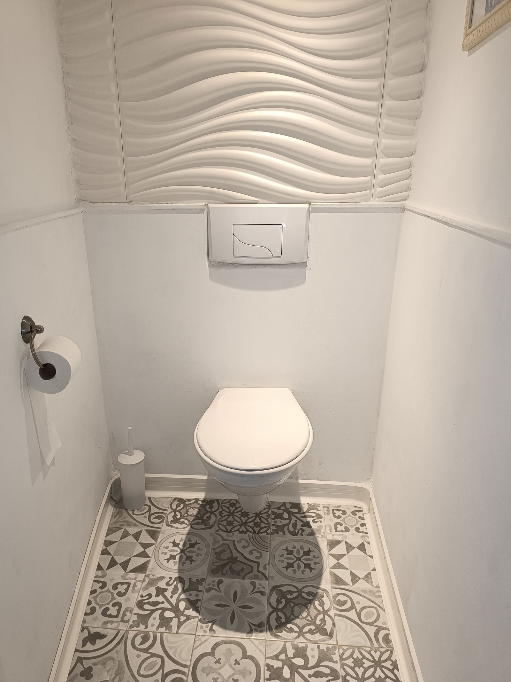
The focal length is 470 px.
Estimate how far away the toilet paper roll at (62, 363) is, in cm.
111.6
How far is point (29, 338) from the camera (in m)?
1.072
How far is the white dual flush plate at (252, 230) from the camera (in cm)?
155.2
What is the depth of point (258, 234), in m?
1.536
